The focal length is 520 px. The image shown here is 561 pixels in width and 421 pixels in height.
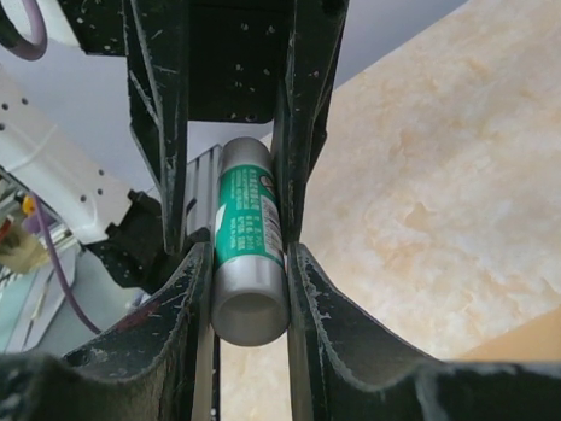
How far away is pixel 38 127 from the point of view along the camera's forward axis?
48.3 cm

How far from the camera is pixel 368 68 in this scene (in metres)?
0.749

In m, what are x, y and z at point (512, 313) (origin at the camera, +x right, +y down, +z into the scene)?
(0.169, 0.075, 0.388)

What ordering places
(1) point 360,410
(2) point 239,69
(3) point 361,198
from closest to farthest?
1. (1) point 360,410
2. (2) point 239,69
3. (3) point 361,198

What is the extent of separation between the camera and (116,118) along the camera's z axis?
834 millimetres

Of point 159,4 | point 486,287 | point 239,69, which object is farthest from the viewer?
point 486,287

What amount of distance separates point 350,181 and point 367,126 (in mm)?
95

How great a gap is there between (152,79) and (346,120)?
0.554 metres

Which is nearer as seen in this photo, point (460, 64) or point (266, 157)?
point (266, 157)

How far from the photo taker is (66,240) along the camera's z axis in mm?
994

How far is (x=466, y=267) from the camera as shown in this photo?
1.434ft

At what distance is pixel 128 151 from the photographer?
0.874 meters

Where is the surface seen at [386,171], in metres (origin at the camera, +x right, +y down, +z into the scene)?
(0.117, -0.043, 0.576)

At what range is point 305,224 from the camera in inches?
23.67

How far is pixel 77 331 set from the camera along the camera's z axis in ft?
2.468

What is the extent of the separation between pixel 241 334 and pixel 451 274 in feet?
1.273

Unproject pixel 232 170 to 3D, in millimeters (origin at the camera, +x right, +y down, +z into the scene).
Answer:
(-16, -13, 169)

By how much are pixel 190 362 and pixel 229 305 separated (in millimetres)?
27

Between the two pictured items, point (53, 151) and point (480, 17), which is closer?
point (53, 151)

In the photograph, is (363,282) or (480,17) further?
(480,17)

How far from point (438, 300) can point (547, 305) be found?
0.272 ft

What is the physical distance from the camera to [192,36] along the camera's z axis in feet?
0.646

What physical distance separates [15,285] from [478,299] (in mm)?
884
